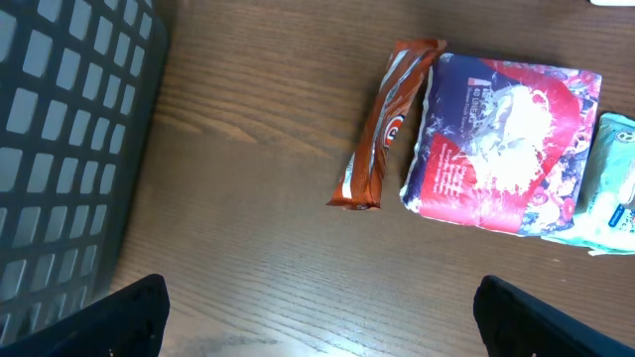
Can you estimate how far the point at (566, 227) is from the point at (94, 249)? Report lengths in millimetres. 389 mm
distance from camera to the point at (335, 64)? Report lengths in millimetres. 326 mm
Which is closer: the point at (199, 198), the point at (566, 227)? the point at (566, 227)
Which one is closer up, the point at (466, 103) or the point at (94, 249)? the point at (466, 103)
